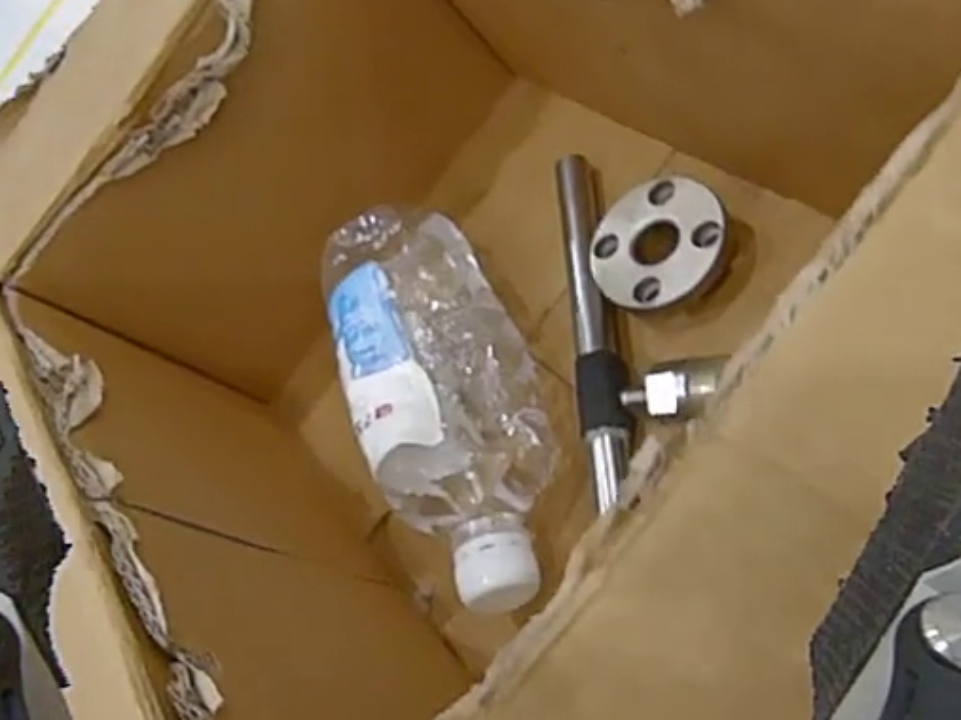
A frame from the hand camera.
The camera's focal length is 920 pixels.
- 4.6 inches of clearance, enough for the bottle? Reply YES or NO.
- YES
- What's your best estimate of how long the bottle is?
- ~7.0 inches
